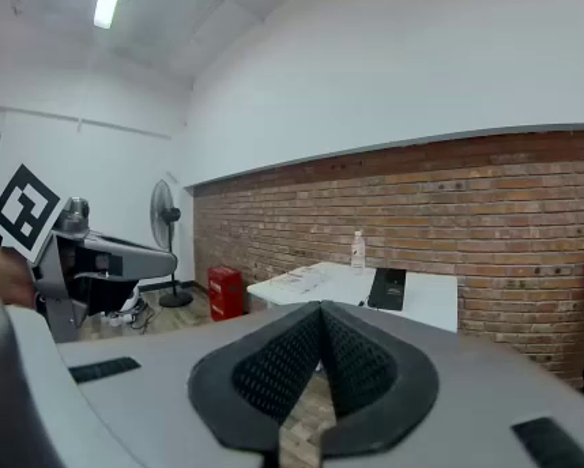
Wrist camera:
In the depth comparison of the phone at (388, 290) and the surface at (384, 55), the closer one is the phone at (388, 290).
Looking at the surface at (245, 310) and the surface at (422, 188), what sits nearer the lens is the surface at (422, 188).
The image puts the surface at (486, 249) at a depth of 723mm.
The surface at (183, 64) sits 2325mm from the camera.
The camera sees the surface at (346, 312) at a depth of 101mm.
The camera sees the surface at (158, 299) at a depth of 2474mm.
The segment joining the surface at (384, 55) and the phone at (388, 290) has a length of 1210mm.
